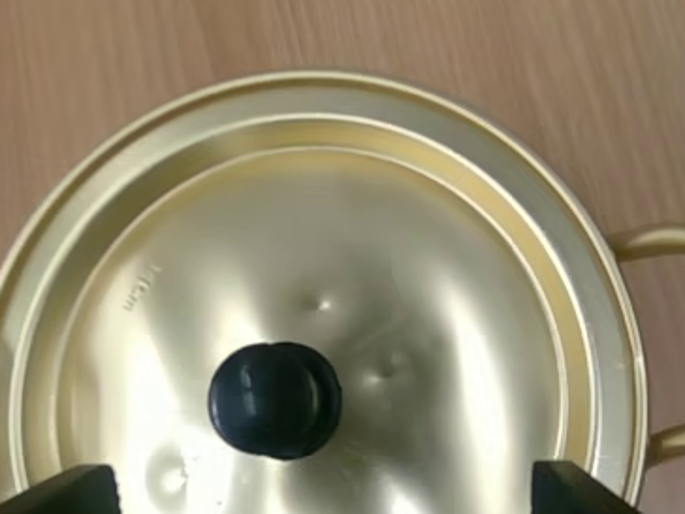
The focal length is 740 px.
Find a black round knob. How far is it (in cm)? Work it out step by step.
Position in the image: (275, 390)
Opposite edges: (209, 401), (339, 401)
Size in pixels = 339 - 209 = 130 px
Real size ≈ 3.0 cm
Depth = focal length · real size / size in pixels = 740 · 3.0 / 130 = 17.1 cm
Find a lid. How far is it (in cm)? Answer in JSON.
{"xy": [309, 304], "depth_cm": 19.1}
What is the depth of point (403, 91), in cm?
19.3
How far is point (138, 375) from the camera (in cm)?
19.4
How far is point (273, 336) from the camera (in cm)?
19.1
